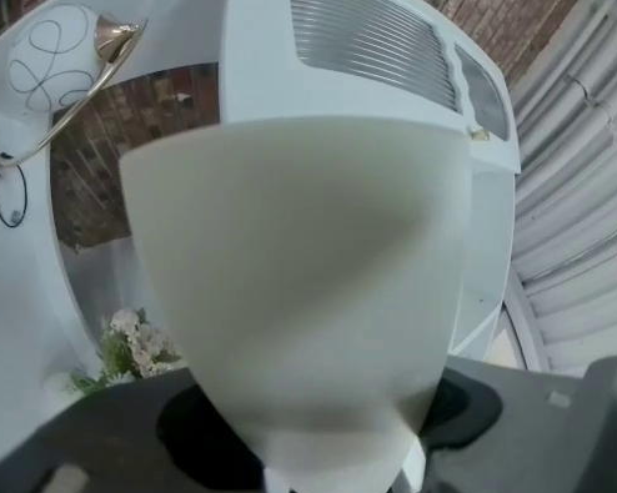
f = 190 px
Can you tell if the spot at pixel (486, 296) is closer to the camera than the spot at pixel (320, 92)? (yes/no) no
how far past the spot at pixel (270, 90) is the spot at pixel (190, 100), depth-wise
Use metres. 0.277
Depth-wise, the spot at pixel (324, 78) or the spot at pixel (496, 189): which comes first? spot at pixel (324, 78)
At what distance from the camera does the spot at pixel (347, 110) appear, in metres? 0.135
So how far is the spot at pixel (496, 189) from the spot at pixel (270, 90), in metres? 0.583
